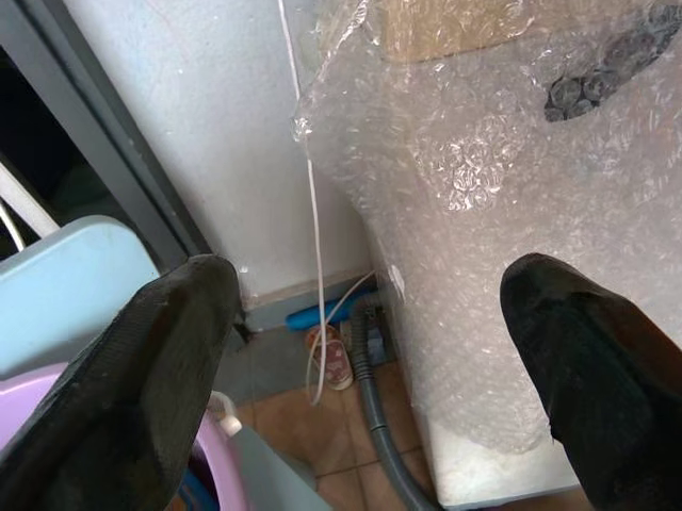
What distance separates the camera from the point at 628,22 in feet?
0.51

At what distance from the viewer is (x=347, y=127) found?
7.92 inches

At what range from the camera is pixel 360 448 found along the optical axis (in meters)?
0.87

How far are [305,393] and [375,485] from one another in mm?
237

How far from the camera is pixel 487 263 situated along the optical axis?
226mm

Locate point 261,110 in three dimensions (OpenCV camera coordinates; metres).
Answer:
(-0.143, -0.248, 0.758)

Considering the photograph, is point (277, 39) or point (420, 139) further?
point (277, 39)

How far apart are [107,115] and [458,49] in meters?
0.67

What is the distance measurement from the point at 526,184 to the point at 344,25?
0.341ft

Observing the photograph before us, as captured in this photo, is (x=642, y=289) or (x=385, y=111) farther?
(x=642, y=289)

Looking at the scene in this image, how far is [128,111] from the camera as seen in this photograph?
2.352 ft

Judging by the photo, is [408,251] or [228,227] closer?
[408,251]

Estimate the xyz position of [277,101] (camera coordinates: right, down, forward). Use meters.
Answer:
(-0.114, -0.261, 0.752)

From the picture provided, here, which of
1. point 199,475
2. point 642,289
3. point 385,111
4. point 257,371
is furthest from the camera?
point 257,371

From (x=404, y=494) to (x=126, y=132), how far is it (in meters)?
0.80

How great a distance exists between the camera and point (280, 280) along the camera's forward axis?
1.01 meters

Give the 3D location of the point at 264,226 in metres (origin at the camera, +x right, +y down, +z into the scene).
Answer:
(-0.165, -0.054, 0.912)

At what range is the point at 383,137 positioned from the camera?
199 mm

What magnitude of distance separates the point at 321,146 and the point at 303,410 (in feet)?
2.71

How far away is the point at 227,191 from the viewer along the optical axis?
84.9 cm

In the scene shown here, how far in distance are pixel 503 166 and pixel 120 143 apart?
26.99 inches

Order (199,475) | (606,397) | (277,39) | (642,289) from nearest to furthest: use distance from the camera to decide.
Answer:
(606,397) < (642,289) < (199,475) < (277,39)

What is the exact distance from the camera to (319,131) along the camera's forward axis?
0.20 m
